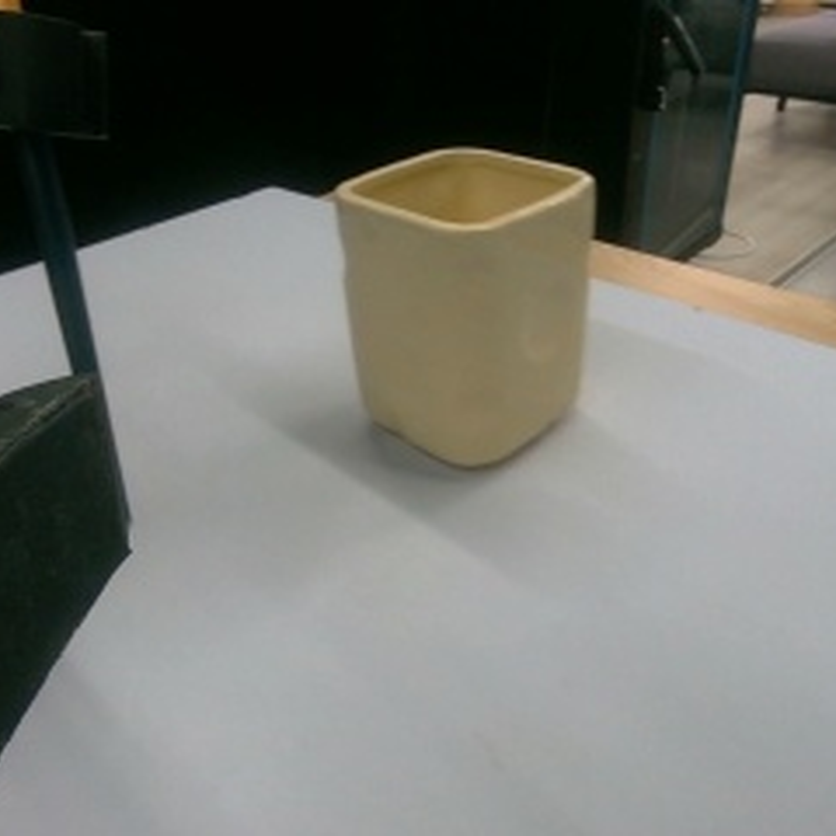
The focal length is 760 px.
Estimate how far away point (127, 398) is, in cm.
38.6
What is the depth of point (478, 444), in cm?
31.4
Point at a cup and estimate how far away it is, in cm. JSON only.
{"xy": [489, 249], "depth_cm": 26.5}
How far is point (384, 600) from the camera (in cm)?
26.8
